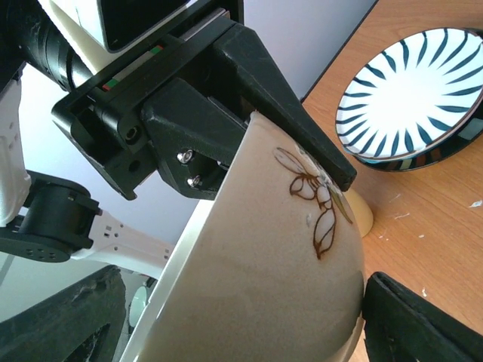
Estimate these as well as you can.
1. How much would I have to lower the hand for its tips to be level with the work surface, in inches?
13.3
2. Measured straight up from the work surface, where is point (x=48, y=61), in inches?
16.6
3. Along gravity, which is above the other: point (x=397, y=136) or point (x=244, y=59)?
point (x=244, y=59)
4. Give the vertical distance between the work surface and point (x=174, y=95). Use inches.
14.8
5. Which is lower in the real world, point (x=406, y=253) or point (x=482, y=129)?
point (x=406, y=253)
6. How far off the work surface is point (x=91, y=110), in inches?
15.6
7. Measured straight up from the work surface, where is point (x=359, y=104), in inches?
2.3
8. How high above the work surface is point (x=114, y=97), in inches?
15.5
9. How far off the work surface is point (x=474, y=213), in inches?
0.0
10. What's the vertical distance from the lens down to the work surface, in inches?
15.8
